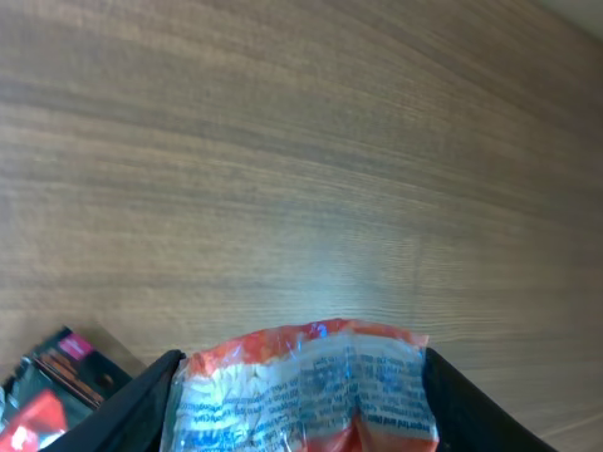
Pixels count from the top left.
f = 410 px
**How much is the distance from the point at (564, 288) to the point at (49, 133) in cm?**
55.8 centimetres

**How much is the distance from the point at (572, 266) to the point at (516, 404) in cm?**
19.0 centimetres

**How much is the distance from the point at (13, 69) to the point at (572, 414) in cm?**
65.7 centimetres

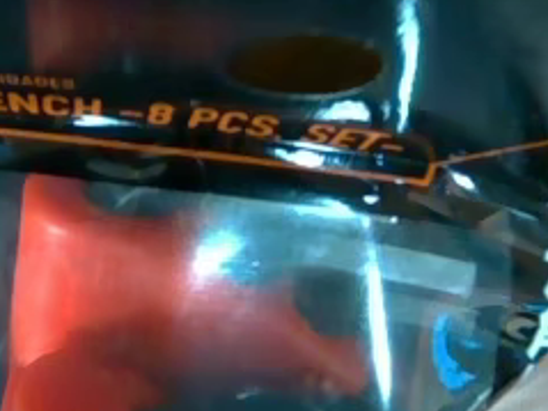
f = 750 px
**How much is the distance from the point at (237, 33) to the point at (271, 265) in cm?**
2.4 centimetres

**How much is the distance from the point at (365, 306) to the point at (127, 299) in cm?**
2.4 centimetres

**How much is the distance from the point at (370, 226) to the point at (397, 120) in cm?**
1.1 centimetres

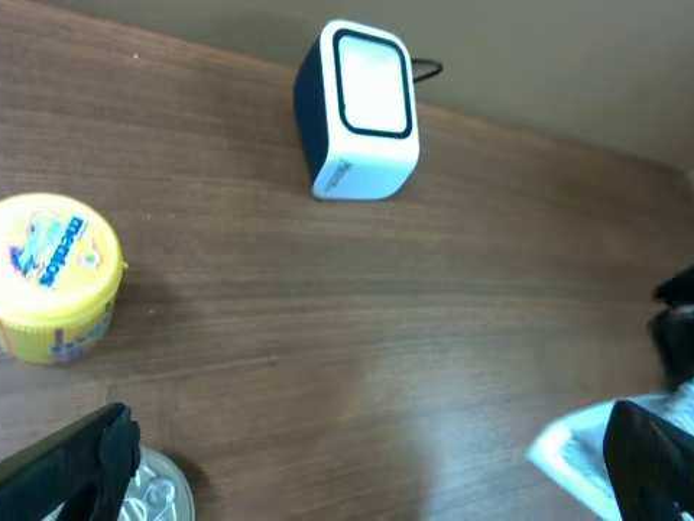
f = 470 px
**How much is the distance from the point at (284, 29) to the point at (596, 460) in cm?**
41.5 centimetres

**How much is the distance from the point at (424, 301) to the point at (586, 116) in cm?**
41.0 centimetres

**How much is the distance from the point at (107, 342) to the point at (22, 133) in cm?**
14.7 centimetres

